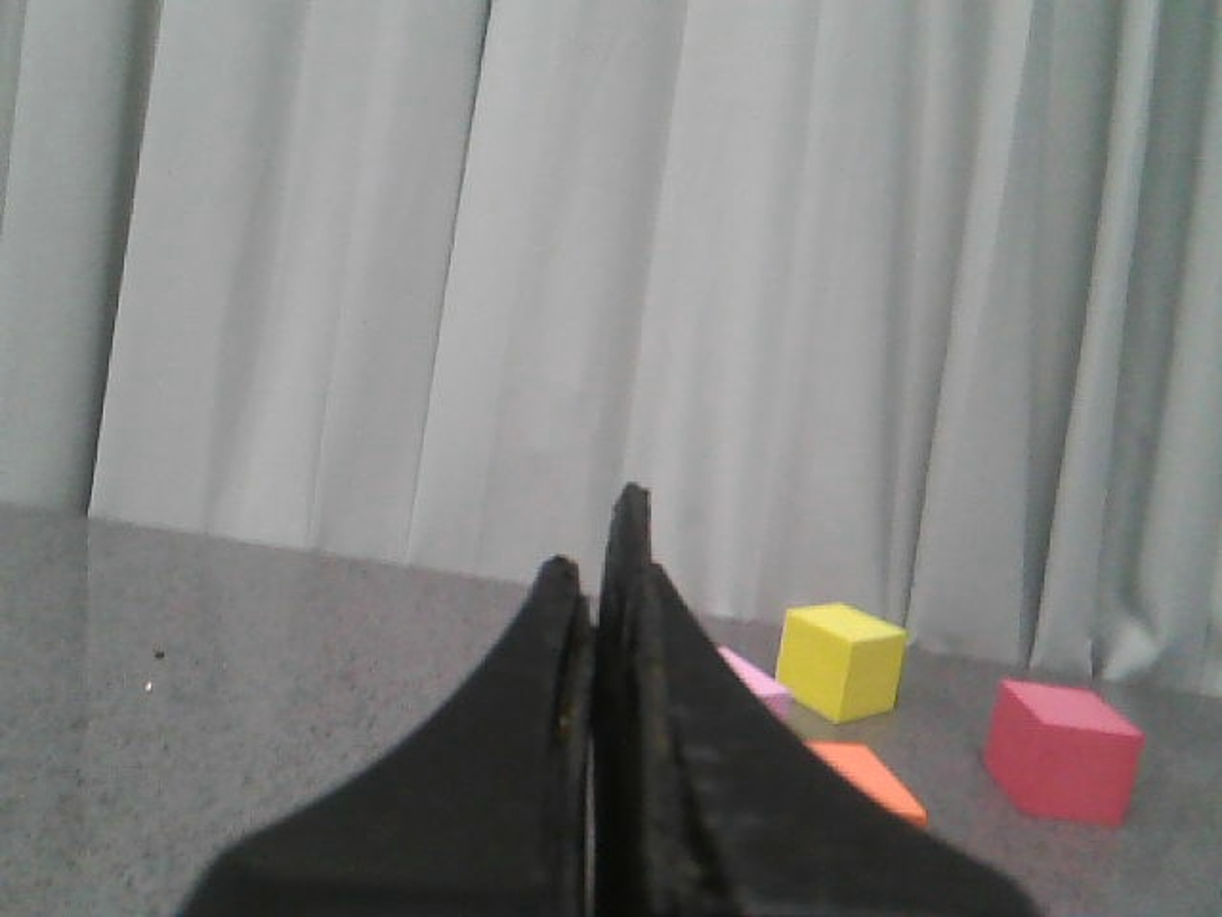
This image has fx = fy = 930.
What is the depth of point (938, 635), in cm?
81.8
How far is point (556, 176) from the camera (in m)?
0.800
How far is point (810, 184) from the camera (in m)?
0.770
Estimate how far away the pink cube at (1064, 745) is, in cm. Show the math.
Actual size ≈ 8.5 cm
Endpoints: (1050, 817), (1076, 688)
Apparent size = sqrt((1076 - 1050)^2 + (817 - 688)^2) = 132 px
Depth = focal length * actual size / apparent size = 930 * 8.5 / 132 = 59.9 cm
